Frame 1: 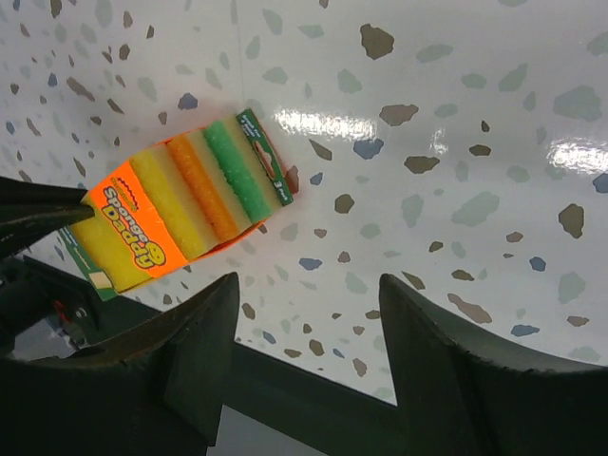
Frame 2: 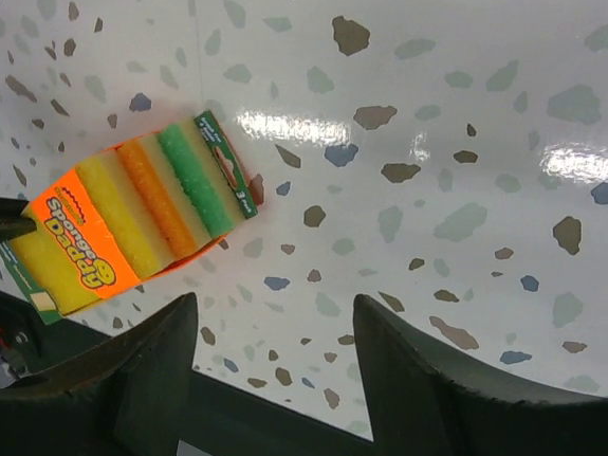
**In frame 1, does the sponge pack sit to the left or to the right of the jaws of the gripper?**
Left

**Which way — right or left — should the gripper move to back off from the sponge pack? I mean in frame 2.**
Right

